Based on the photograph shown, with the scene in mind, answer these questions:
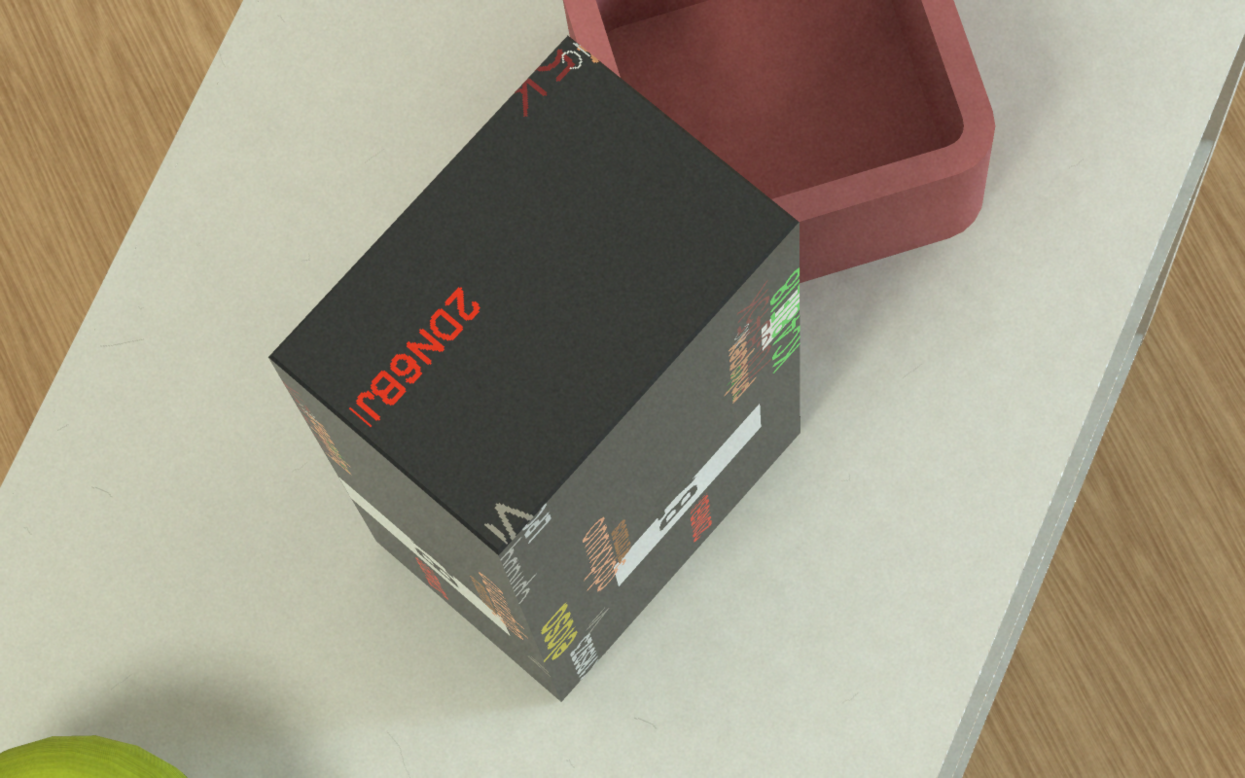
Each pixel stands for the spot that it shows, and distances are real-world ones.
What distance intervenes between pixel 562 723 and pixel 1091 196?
19.9 centimetres

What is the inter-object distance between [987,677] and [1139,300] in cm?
14.1

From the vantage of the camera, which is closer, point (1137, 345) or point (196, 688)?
point (196, 688)

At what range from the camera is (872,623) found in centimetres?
80.7

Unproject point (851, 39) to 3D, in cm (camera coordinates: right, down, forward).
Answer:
(6.2, -9.5, 84.8)

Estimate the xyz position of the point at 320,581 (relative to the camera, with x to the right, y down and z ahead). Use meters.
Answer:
(-0.079, 0.050, 0.819)

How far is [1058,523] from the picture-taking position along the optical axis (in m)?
1.288

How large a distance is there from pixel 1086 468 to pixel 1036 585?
0.178 ft

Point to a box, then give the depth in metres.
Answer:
(559, 365), 0.650 metres

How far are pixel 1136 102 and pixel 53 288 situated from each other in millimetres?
644

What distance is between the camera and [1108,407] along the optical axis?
1.300 metres

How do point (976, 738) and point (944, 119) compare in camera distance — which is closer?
point (944, 119)

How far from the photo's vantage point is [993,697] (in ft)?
4.167

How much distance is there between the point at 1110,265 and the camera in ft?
2.722

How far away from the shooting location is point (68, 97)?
1.381 meters

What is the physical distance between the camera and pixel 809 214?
785 millimetres

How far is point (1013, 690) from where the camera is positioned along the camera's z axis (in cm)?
128.6

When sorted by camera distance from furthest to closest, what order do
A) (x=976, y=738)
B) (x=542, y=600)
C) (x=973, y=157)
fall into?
(x=976, y=738) → (x=973, y=157) → (x=542, y=600)
